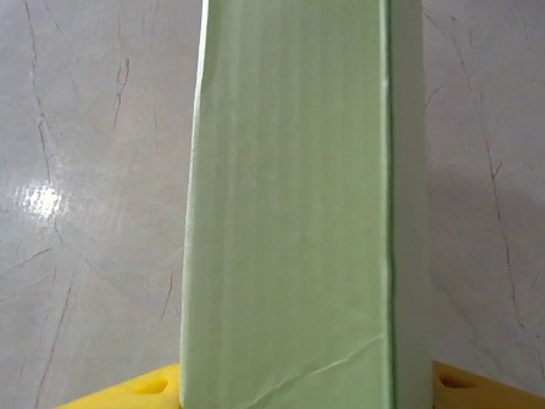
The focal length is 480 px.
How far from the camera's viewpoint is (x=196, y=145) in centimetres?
8.2

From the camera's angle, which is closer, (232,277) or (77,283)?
(232,277)

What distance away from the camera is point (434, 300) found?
0.181 meters

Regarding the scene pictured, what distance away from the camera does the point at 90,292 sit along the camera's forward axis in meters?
0.186

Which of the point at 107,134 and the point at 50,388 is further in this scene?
the point at 107,134

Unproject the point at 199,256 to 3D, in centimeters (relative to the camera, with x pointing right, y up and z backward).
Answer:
(-1.2, -0.8, -7.7)

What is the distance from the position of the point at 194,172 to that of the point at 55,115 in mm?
152

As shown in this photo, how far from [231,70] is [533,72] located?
0.177 meters

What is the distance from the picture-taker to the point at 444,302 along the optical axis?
0.180m

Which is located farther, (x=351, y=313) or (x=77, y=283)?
(x=77, y=283)

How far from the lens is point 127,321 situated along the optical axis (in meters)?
0.182

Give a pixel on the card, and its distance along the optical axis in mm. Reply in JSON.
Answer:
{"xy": [301, 160], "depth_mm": 78}

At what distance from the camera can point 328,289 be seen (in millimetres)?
73

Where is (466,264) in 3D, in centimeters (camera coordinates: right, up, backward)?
(7.6, -2.3, -18.4)

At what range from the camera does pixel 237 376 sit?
72 millimetres

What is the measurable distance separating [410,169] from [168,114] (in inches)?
5.76

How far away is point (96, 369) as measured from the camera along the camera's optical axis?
178 millimetres

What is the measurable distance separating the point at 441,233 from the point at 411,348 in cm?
12.5
